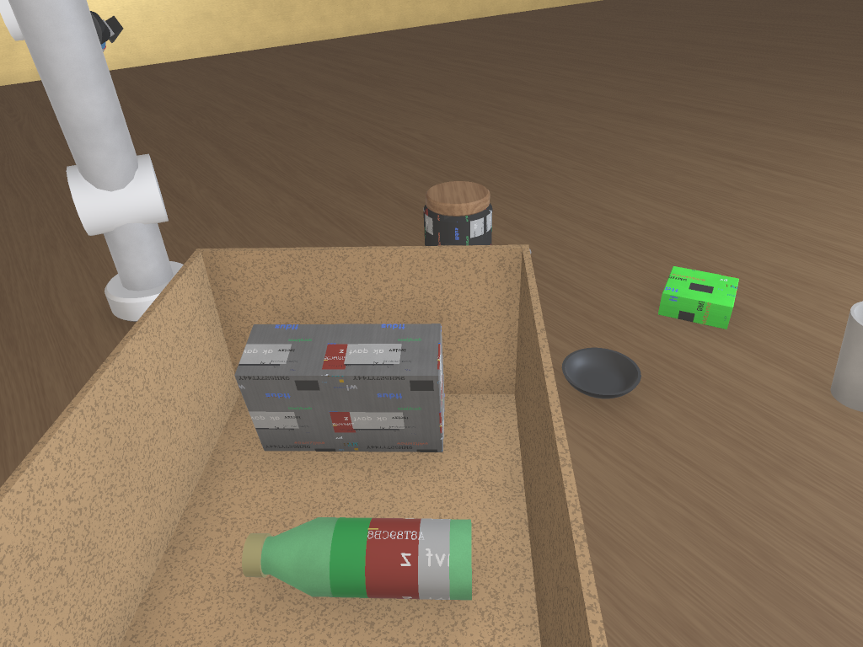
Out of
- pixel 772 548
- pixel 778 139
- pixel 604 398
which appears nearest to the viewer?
pixel 772 548

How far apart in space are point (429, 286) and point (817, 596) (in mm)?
380

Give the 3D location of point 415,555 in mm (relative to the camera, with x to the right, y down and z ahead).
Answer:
(-11, 157, 408)

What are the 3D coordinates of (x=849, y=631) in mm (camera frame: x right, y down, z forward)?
(283, 208, 408)

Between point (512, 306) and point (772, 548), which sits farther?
point (512, 306)

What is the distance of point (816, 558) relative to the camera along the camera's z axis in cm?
45.4

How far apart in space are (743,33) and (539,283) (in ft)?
7.306

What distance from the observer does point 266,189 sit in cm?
114.2

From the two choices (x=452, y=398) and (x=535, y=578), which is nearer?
(x=535, y=578)

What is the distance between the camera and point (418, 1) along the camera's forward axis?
2.838 metres

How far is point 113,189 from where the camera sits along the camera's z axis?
685mm

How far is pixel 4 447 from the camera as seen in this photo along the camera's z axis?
0.585 metres

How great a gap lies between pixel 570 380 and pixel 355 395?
230 millimetres

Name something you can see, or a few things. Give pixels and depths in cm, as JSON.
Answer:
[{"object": "bowl", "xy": [601, 372], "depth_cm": 64.2}, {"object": "box", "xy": [345, 387], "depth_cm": 49.8}]

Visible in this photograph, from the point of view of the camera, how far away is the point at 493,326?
574 mm

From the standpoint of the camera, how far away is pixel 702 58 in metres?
2.018

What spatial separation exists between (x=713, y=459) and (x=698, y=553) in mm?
107

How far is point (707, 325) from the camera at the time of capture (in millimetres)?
715
